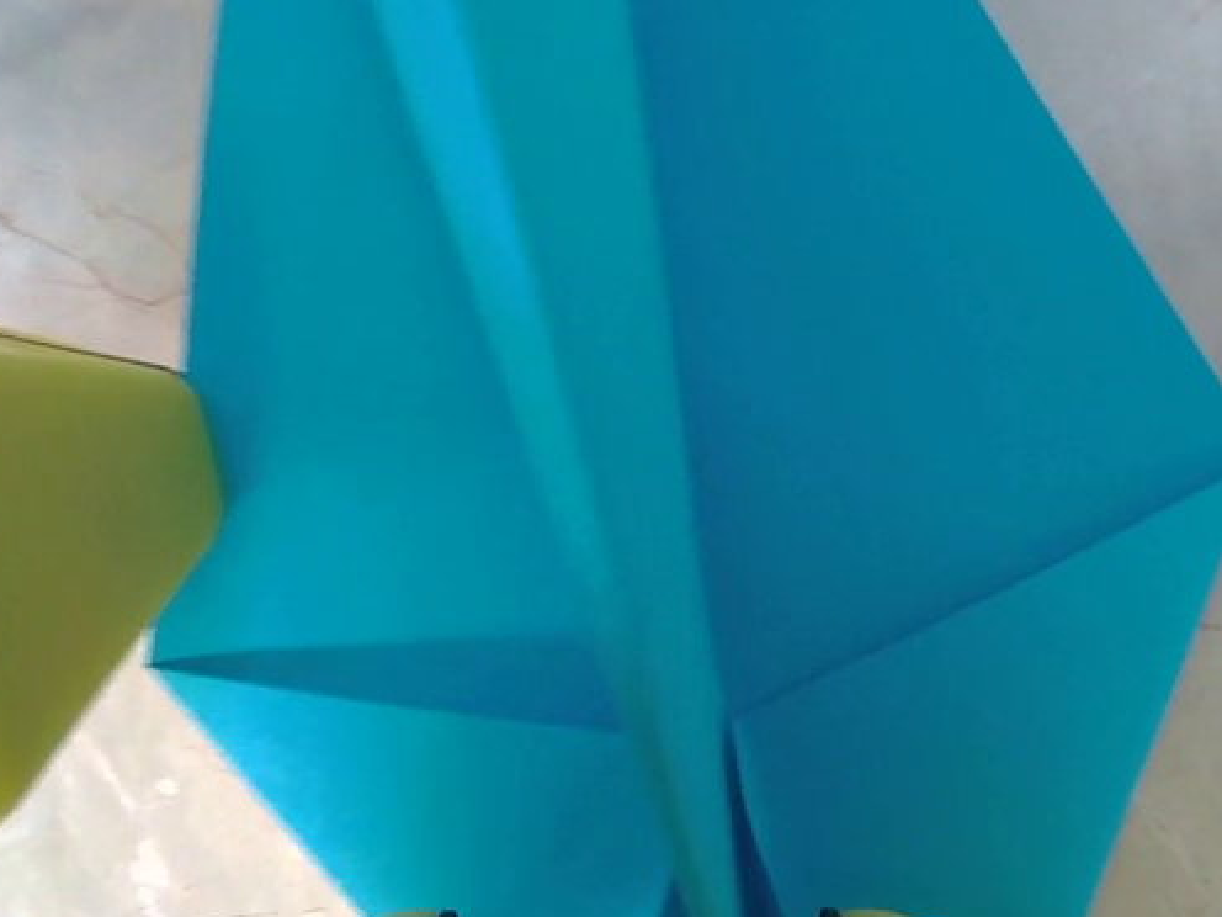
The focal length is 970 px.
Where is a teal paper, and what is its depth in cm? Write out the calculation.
Position in the image: (735, 457)
Edge pixels: (222, 533), (1191, 630)
Apparent size = √((1191 - 222)² + (630 - 533)²) = 974 px
Actual size ≈ 8.8 cm
Depth = focal length · actual size / apparent size = 970 · 8.8 / 974 = 8.8 cm
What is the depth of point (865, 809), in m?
0.096
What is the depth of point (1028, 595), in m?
0.085
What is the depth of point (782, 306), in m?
0.088
